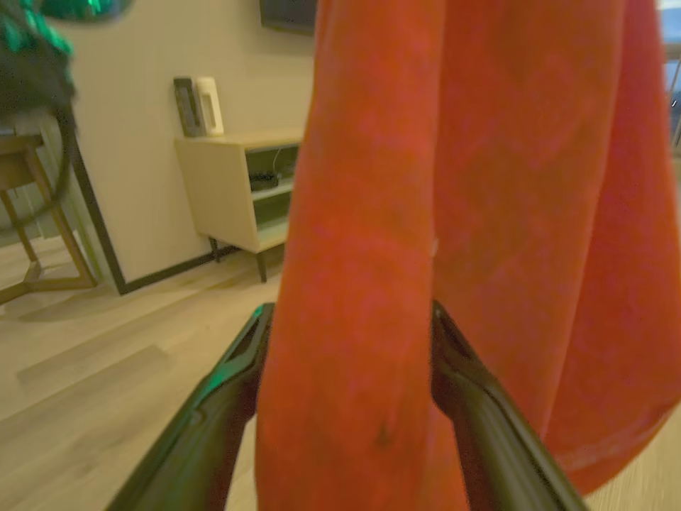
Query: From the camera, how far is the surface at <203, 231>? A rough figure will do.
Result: 1.45 metres
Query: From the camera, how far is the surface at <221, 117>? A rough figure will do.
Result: 1.43 metres
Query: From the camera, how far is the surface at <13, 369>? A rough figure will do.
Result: 0.98 metres
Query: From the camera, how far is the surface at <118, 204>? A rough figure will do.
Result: 1.24 metres
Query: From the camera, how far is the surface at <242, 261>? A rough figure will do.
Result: 1.54 metres
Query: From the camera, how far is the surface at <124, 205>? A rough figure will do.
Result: 1.26 metres
